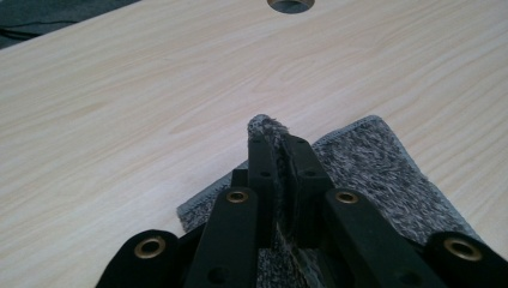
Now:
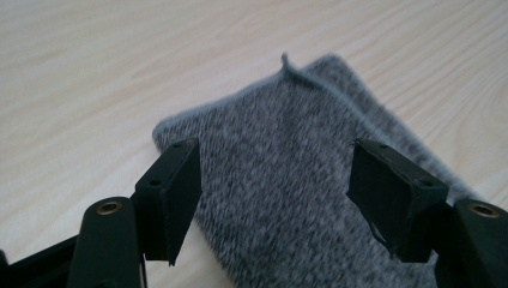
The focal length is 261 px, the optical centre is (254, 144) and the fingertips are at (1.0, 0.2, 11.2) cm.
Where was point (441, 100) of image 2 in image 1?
[490, 170]
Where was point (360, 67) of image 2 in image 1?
[399, 130]
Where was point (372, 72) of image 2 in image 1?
[412, 136]
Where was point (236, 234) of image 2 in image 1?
out of view
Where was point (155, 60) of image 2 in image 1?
[193, 115]
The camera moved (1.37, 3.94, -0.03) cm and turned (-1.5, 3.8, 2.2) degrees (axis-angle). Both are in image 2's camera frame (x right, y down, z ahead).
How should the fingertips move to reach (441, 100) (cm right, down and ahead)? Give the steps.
Same point in image 1: (490, 170)
Lens distortion: small
Corrected for the turn = (490, 170) rotated by (1.5, -3.8, -2.2) degrees = (461, 154)
Parallax in y = 154 − 100 = 54 px
Pixels from centre = 154 − 144 = 10 px
Depth = (focal length × move down − pixels from centre × move ahead) / parallax = (261 × 3.94 − 10 × (-0.03)) / 54 = (1028.34 − (-0.3)) / 54 = 1028.64 / 54 = 19.0 cm
Right of the camera ≈ 13.8 cm
Down from the camera ≈ -3.3 cm
From the fingertips = (right, down, depth) − fingertips = (13.8, -3.3, 19.0) − (1.0, 0.2, 11.2) = (12.8, -3.5, 7.8) cm
Between the fingers? no
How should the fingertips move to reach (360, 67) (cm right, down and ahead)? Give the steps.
Same point in image 1: (399, 130)
Lens distortion: small
Corrected for the turn = (399, 130) rotated by (1.5, -3.8, -2.2) degrees = (377, 119)
Parallax in y = 119 − 67 = 52 px
Pixels from centre = 119 − 144 = -25 px
Depth = (focal length × move down − pixels from centre × move ahead) / parallax = (261 × 3.94 − (-25) × (-0.03)) / 52 = (1028.34 − 0.75) / 52 = 1027.59 / 52 = 19.8 cm
Right of the camera = (x − centre x) × depth / focal length = (360 − 254) × 19.8 / 261 = 8.0 cm
Down from the camera = (y − centre y) × depth / focal length = (67 − 144) × 19.8 / 261 = -5.8 cm
From the fingertips = (right, down, depth) − fingertips = (8.0, -5.8, 19.8) − (1.0, 0.2, 11.2) = (7.0, -6.0, 8.6) cm
Between the fingers? no
